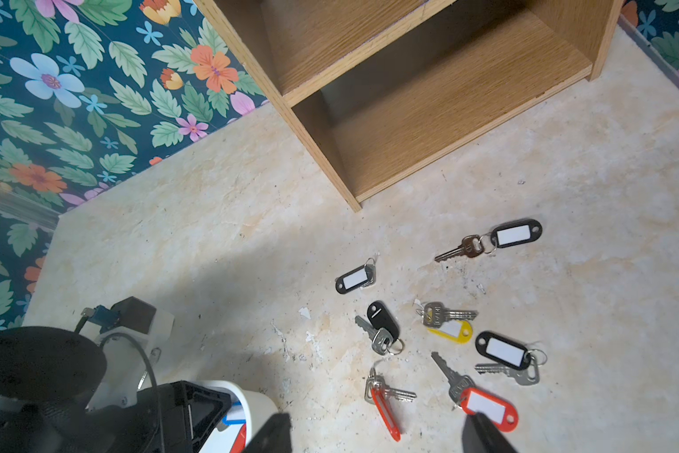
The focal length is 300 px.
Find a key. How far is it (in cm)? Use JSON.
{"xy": [436, 313], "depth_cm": 31.0}
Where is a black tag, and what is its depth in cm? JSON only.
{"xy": [498, 348], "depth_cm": 27.6}
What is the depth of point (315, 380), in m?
0.333
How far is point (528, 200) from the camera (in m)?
0.319
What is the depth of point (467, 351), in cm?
28.7
